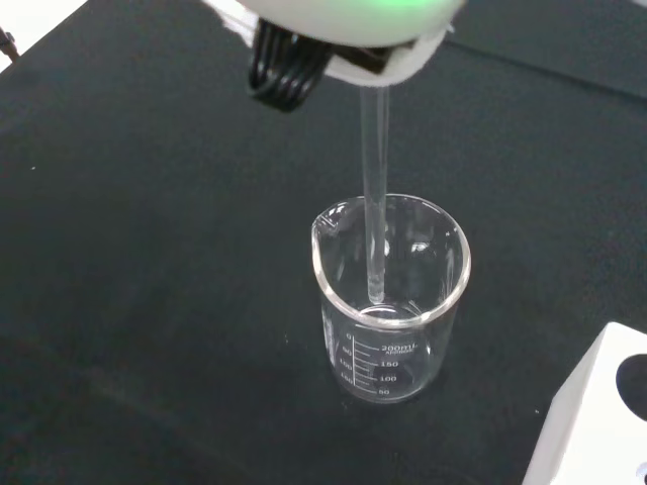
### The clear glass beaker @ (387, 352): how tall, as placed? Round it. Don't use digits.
Ten centimetres.

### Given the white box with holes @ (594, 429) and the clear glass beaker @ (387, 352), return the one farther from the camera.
The clear glass beaker.

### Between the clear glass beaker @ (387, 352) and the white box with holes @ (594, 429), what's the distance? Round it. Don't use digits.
Nine centimetres.

